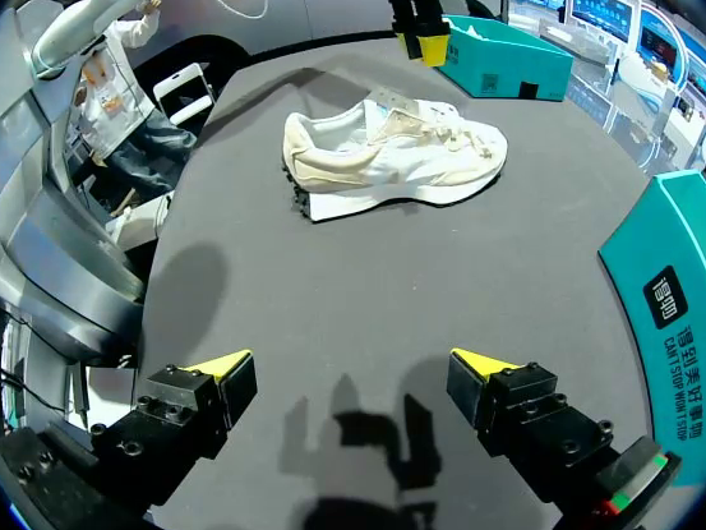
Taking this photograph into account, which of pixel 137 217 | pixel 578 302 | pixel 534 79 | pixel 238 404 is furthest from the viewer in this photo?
pixel 137 217

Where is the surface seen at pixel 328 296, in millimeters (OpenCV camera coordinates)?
(-24, 32, 272)

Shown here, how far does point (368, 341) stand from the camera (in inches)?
9.59

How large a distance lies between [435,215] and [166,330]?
0.36 meters

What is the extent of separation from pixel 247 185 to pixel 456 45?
1.734 feet

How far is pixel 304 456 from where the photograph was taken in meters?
0.19

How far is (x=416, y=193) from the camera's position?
30.8cm

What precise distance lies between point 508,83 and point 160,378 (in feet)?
2.23

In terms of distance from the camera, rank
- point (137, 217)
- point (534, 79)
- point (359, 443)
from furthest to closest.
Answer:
point (137, 217) > point (534, 79) > point (359, 443)

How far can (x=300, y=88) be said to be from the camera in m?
0.56

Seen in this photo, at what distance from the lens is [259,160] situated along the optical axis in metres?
0.41

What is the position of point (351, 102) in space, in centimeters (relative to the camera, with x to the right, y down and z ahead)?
(-0.1, -32.7, 47.7)

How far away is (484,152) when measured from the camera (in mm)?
281

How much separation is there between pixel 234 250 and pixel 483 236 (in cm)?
30.1

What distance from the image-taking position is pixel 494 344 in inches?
8.79

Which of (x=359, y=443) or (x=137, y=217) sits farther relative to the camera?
(x=137, y=217)

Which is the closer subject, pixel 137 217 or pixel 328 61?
pixel 328 61

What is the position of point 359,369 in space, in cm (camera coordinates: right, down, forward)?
(0.6, 9.4, 23.1)

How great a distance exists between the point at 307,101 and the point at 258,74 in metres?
0.40

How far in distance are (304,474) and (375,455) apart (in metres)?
0.07

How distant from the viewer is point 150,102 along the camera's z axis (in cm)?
85.7

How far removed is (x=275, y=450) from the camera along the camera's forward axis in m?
0.20

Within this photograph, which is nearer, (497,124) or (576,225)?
(576,225)
